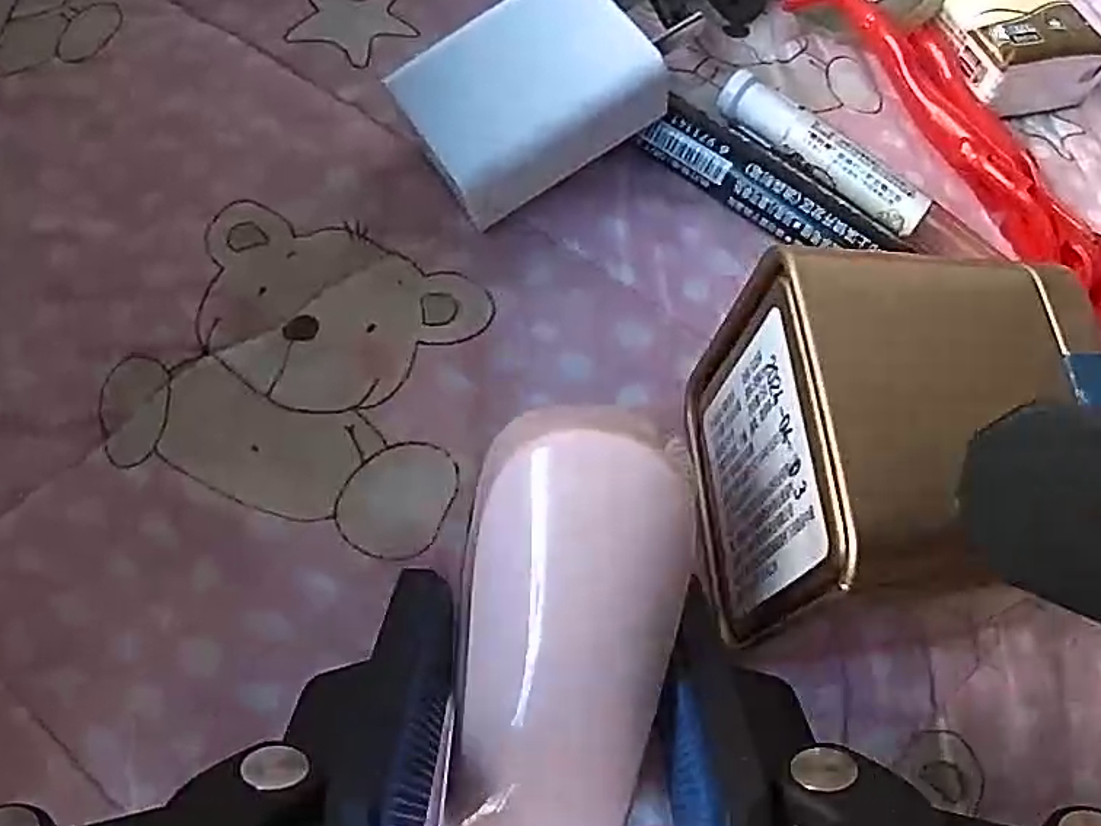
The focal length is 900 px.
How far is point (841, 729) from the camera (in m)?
0.125
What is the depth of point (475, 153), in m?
0.146
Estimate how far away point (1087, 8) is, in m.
0.246
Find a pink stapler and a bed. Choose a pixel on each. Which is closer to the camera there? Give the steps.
Pink stapler: pixel (562, 663), depth ≈ 8.8 cm
Bed: pixel (257, 80), depth ≈ 17.0 cm
Comparison: 8.8 < 17.0
Closer to the camera: pink stapler
